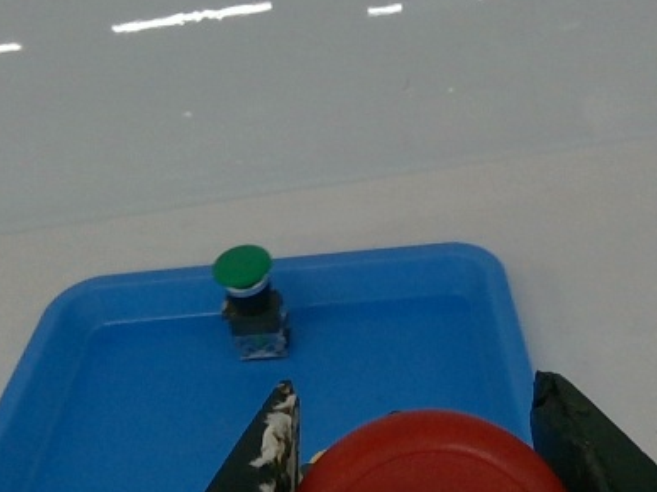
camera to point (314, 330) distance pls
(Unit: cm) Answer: Maybe 47.4 centimeters.
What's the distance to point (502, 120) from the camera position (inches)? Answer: It's 24.8 inches away.
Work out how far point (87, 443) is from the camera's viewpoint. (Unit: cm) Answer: It's 42.7 centimeters away.
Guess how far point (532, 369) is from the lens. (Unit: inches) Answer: It's roughly 16.7 inches from the lens.
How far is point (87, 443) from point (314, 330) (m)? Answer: Best guess: 0.160 meters.
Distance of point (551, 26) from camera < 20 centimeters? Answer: no
